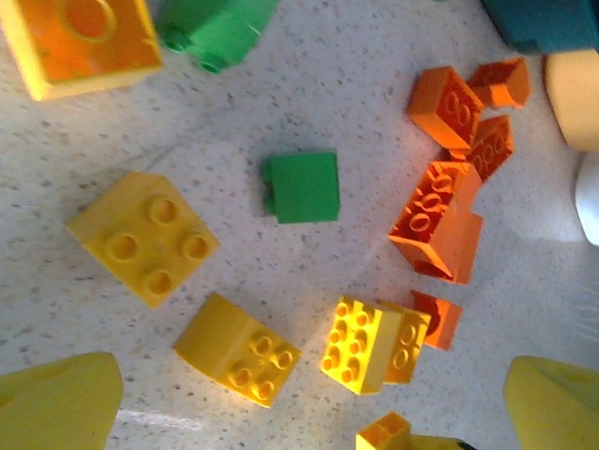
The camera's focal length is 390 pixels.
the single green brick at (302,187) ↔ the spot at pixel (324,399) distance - 140 mm.
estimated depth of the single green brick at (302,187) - 177 mm.
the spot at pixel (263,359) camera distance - 182 mm.
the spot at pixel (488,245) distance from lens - 337 mm.
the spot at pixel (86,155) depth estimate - 143 mm.
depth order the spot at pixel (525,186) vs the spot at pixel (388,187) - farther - The spot at pixel (525,186).
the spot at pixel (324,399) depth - 240 mm.
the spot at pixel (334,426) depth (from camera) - 249 mm.
